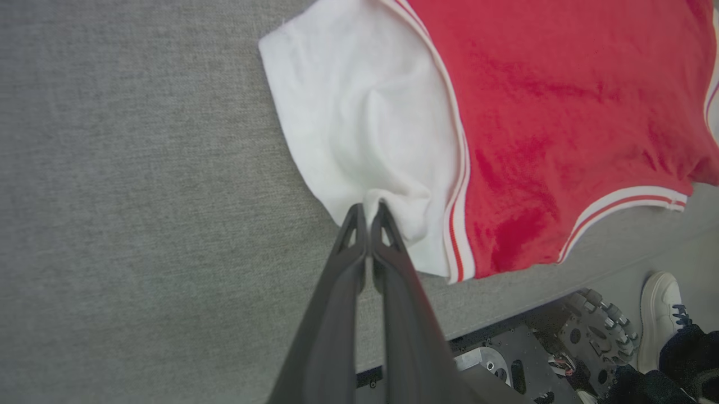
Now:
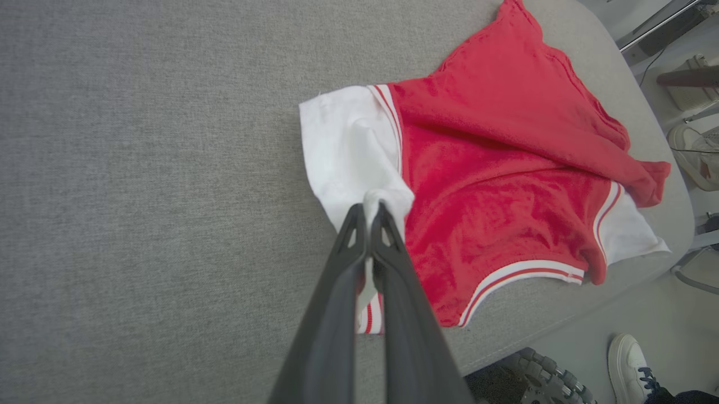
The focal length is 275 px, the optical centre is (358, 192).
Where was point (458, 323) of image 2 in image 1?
[557, 259]
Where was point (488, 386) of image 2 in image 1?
[528, 313]
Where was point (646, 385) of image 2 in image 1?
[678, 320]
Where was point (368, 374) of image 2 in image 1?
[449, 306]
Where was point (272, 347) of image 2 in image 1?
hidden
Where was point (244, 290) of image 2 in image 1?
[318, 214]
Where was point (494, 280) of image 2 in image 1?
[594, 211]
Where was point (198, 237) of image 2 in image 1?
[260, 150]
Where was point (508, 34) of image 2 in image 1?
out of view
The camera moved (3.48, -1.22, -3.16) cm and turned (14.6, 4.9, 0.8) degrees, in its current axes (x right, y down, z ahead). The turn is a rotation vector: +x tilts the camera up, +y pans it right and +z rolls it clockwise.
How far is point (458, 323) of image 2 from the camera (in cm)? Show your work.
Same point in image 1: (557, 259)
Lens distortion: small
With the camera's turn undone = (557, 259) rotated by (-14.6, -4.9, -0.8) degrees = (542, 330)
Disparity in x = 542 − 458 = 84 px
Pixels from centre = 542 − 358 = 184 px
Depth = (focal length × move right − pixels from centre × move ahead) ÷ disparity = (275 × 3.48 − 184 × (-3.16)) ÷ 84 = (957 − (-581.44)) ÷ 84 = 1538.44 ÷ 84 = 18.3 cm
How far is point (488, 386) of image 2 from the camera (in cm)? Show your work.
Same point in image 1: (528, 313)
Lens distortion: small
With the camera's turn undone = (528, 313) rotated by (-14.6, -4.9, -0.8) degrees = (523, 397)
Disparity in x = 523 − 488 = 35 px
Pixels from centre = 523 − 358 = 165 px
Depth = (focal length × move right − pixels from centre × move ahead) ÷ disparity = (275 × 3.48 − 165 × (-3.16)) ÷ 35 = (957 − (-521.4)) ÷ 35 = 1478.4 ÷ 35 = 42.2 cm
